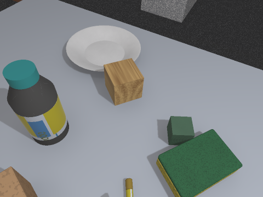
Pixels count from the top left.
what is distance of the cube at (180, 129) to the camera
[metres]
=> ~0.275 m.
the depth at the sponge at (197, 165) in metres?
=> ~0.251 m.
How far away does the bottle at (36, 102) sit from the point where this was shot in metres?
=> ~0.223 m.
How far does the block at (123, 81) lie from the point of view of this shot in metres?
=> ~0.303 m.
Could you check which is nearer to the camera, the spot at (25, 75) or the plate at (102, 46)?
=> The spot at (25, 75).
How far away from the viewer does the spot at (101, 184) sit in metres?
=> ~0.258 m.
